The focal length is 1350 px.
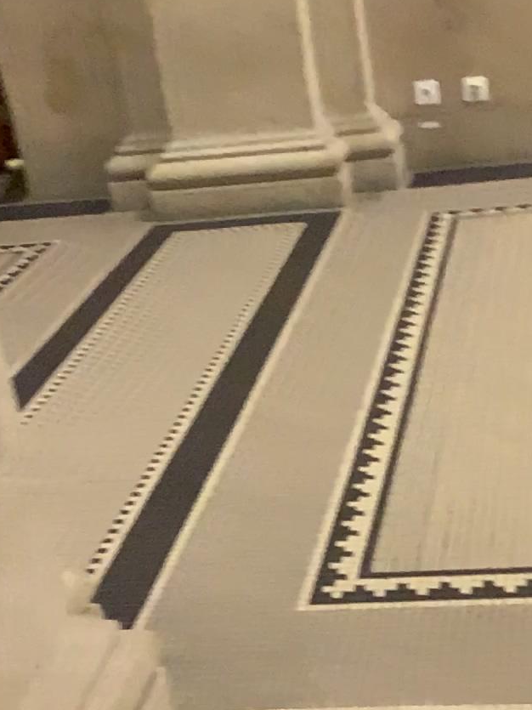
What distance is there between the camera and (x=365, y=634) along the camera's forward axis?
2309mm

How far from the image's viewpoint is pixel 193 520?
2.78 meters

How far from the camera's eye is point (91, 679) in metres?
2.01

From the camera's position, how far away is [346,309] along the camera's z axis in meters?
3.79

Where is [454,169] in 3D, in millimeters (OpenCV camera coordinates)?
(680, -669, 4852)

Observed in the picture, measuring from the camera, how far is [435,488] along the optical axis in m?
2.75

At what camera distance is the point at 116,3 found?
500cm

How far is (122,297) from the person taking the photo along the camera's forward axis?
418 cm

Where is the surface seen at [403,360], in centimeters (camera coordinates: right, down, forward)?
(35, 2, 339)

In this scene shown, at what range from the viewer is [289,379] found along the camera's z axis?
3402mm

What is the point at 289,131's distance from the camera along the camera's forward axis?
4978 millimetres
